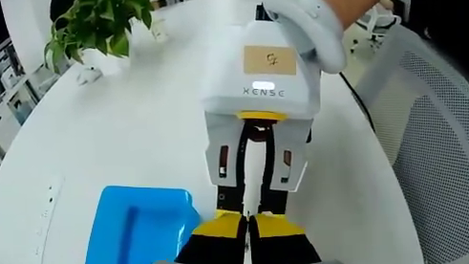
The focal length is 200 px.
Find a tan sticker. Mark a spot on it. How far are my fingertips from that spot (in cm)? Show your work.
Where the fingertips would meet: at (253, 218), depth ≈ 11.6 cm
Tan sticker: at (263, 59), depth ≈ 9.3 cm
Ahead = object depth - fingertip depth = 9.3 - 11.6 = -2.3 cm
Right of the fingertips ≈ 0.4 cm
Down from the fingertips ≈ -8.9 cm
Distance = √(ahead² + right² + down²) = √((-2.3)² + 0.4² + (-8.9)²) = 9.2 cm
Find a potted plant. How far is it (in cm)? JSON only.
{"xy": [99, 17], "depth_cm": 36.6}
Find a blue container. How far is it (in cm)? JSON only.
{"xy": [143, 225], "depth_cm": 20.9}
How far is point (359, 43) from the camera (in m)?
2.163
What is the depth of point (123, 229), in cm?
20.0
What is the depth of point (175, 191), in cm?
19.1
